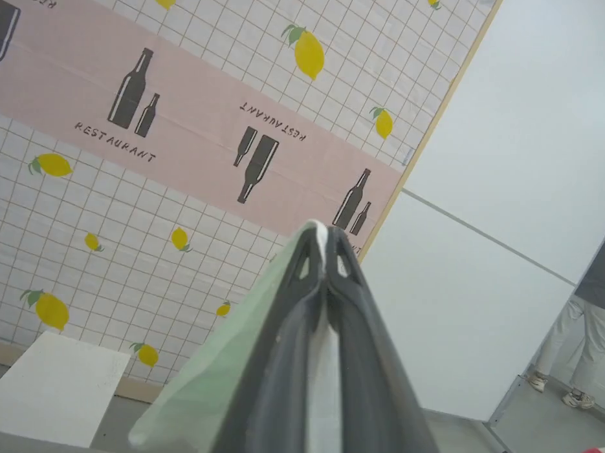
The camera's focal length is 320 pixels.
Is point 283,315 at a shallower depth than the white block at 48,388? yes
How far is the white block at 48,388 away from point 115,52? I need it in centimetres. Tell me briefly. The distance from the white block at 48,388 to point 115,52 is 73.5 cm.
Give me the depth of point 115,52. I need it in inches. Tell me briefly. From where the picture was taken, point 115,52 is about 26.0 in away.
